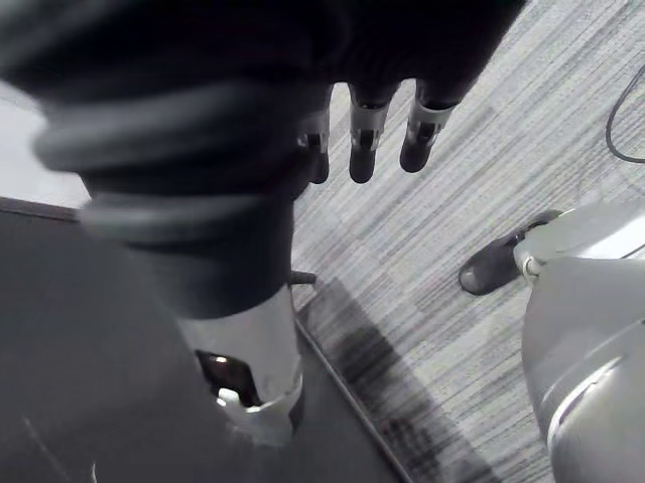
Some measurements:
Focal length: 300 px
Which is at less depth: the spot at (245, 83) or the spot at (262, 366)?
the spot at (245, 83)
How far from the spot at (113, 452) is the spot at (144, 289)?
about 15.7 centimeters
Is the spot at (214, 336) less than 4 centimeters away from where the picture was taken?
no
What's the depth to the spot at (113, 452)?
about 18.8 centimeters
